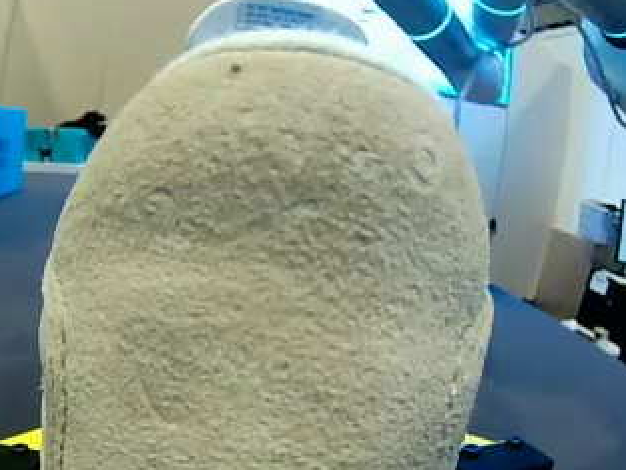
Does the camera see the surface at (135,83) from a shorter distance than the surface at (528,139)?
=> yes
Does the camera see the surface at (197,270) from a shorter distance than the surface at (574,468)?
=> yes
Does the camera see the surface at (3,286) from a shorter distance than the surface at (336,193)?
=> no
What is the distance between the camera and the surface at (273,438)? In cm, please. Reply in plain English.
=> Estimated at 5.1 centimetres.
